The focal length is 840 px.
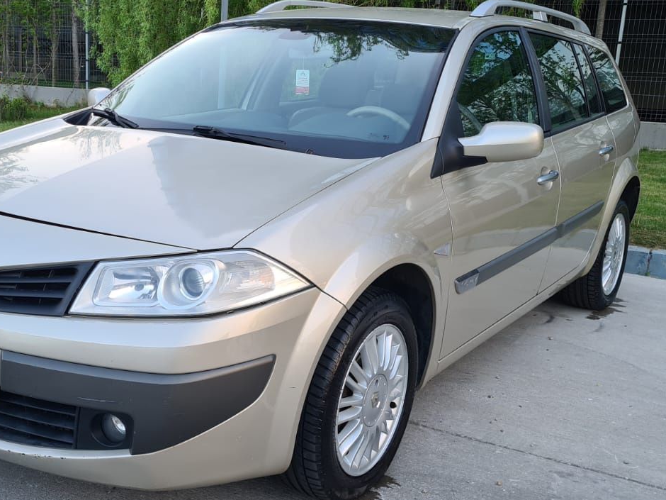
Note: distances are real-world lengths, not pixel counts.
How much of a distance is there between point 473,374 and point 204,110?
1.71 m

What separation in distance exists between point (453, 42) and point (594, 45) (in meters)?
1.95

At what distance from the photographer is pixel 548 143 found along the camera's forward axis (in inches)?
151

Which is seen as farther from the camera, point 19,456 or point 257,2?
point 257,2

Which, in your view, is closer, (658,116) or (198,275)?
(198,275)

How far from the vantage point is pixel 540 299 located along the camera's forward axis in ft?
13.3

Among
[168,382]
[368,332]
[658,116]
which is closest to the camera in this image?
[168,382]

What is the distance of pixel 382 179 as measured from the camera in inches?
105

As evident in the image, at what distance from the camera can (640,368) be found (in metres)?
4.15

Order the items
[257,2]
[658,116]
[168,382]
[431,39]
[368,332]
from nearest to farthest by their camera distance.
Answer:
[168,382], [368,332], [431,39], [257,2], [658,116]

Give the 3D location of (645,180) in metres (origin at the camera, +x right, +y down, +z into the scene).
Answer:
(3.40, -0.75, 9.63)

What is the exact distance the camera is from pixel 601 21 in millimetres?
13760

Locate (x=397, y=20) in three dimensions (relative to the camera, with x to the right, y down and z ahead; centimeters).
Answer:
(27, -97, 364)

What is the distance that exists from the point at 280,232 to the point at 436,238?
731mm

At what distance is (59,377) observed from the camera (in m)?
2.05

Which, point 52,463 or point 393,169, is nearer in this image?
point 52,463

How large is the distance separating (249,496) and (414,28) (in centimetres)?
201

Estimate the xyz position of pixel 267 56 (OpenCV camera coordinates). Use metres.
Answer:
(-0.28, -0.81, 3.54)

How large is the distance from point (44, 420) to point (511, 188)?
2052 millimetres

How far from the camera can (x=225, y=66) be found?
3606 millimetres

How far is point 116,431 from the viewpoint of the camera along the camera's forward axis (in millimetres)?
2131

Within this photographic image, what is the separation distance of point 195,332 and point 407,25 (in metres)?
1.99

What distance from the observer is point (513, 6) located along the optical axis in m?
4.19
